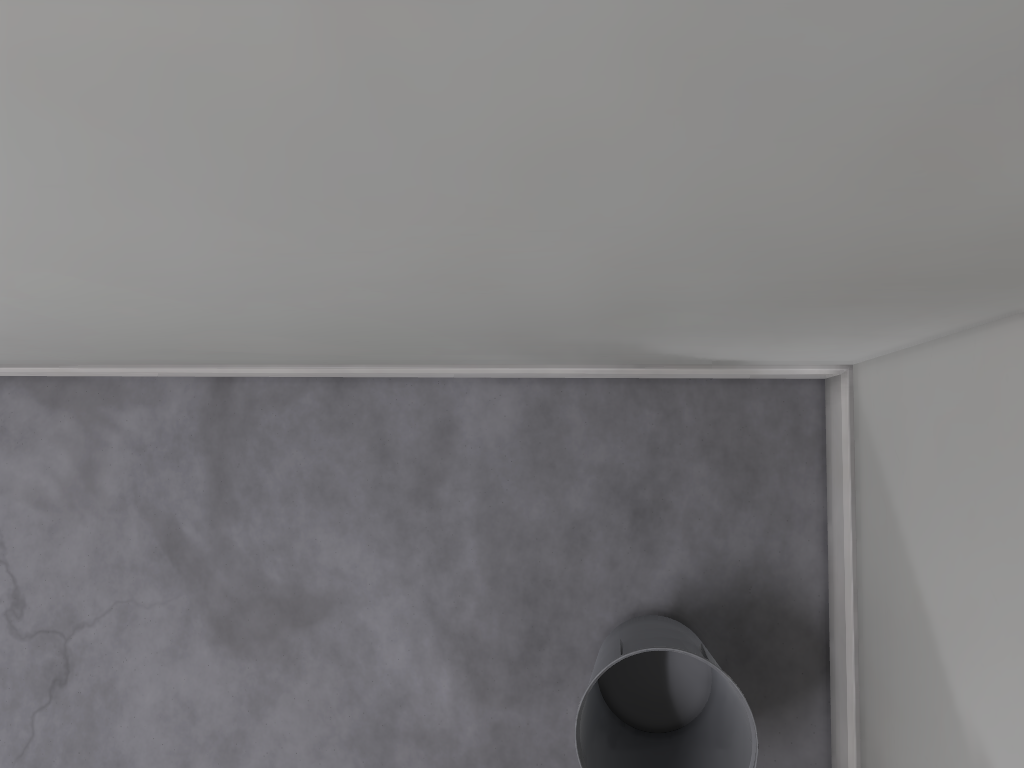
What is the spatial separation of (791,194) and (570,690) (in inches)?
42.66

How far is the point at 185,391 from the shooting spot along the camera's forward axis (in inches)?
54.29

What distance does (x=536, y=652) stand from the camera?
4.096ft

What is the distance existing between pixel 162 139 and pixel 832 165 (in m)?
0.285

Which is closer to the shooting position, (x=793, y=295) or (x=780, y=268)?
(x=780, y=268)

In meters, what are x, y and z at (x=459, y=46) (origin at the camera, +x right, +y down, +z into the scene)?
(-0.016, -0.105, 0.221)

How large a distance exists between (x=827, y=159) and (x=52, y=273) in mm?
549

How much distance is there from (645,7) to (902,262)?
359 millimetres

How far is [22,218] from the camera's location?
40.9 cm

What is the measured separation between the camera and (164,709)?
133.6 centimetres

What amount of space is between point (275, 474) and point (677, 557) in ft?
2.455

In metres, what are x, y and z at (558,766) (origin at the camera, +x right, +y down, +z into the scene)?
(0.080, 0.658, 1.229)

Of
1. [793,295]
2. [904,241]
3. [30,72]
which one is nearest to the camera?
[30,72]

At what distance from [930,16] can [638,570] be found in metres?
1.122

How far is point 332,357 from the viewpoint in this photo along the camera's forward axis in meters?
1.127

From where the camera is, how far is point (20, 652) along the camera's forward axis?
138.6 cm

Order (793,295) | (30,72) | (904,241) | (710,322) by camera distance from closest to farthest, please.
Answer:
(30,72)
(904,241)
(793,295)
(710,322)

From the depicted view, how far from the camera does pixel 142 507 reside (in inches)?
54.07

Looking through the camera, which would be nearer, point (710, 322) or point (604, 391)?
point (710, 322)

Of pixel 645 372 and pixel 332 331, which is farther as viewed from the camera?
pixel 645 372

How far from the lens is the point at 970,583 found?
746 millimetres

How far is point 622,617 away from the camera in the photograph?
4.043 ft

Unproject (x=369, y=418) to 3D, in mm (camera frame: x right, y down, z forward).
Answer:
(-264, 64, 1323)
